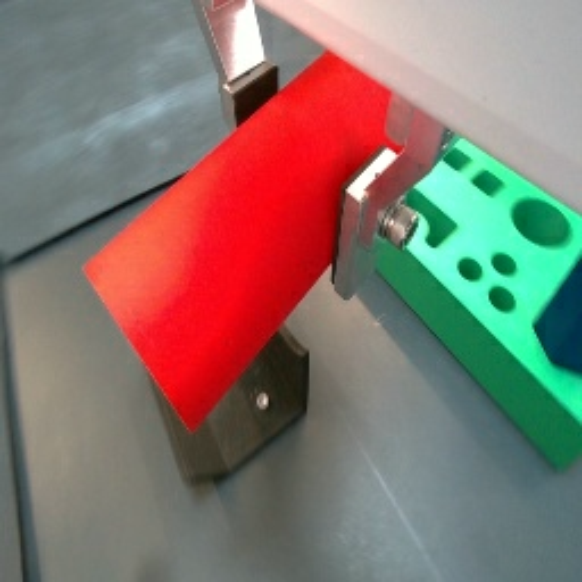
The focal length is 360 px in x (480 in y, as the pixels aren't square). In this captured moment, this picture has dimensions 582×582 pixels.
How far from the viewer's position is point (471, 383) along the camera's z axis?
315 mm

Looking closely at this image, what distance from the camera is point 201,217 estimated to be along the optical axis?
11.3 centimetres

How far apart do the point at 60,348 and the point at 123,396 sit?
0.084 meters

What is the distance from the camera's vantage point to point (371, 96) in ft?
0.457

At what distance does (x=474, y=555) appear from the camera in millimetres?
252

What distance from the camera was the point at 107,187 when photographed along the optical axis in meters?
0.427

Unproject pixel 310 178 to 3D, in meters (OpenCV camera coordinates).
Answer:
(0.009, -0.030, 0.124)

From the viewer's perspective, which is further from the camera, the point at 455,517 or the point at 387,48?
the point at 455,517

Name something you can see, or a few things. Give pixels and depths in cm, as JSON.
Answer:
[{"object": "fixture", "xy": [239, 410], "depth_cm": 30.4}]

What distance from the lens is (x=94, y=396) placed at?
0.322 meters

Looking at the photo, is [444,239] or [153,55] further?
[153,55]

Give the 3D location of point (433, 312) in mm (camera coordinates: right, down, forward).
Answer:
(138, 15, 329)

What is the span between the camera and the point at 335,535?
0.262 metres

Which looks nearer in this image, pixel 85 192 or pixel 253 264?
pixel 253 264

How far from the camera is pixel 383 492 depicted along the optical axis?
27.5 centimetres

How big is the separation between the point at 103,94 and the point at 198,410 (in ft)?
1.382

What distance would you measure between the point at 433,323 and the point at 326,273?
0.368ft

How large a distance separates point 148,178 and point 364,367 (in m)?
0.312
